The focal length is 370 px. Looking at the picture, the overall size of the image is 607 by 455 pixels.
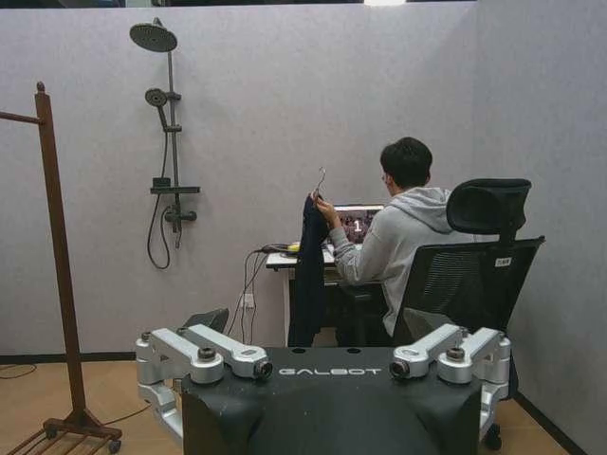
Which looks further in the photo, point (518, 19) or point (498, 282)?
point (518, 19)

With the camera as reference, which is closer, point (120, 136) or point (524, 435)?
point (524, 435)

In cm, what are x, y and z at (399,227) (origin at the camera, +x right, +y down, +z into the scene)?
(33.9, -1.1, 126.6)

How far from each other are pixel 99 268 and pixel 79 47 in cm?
133.5

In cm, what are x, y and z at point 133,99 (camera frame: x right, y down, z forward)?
(-99.8, -78.6, 221.3)

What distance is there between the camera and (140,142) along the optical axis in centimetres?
224.3

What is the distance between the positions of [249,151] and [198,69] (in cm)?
56.3

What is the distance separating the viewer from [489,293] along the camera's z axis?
116.0cm

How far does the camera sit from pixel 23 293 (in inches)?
92.83

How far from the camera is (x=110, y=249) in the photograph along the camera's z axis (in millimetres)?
2323

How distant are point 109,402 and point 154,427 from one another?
398mm

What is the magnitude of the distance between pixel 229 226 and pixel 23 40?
1631 millimetres

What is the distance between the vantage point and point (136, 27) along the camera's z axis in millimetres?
1761

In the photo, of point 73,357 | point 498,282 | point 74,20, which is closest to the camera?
point 498,282

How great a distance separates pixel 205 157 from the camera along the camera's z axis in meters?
2.26

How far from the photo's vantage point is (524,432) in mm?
1635

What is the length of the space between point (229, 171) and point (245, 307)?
859mm

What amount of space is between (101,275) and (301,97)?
5.479 feet

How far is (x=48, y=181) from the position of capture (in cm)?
146.0

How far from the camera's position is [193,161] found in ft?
7.41

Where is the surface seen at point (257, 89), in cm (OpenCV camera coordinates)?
(-25.3, -83.6, 220.6)

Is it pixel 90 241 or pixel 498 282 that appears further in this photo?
pixel 90 241

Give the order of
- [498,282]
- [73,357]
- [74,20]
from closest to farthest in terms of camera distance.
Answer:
[498,282] → [73,357] → [74,20]
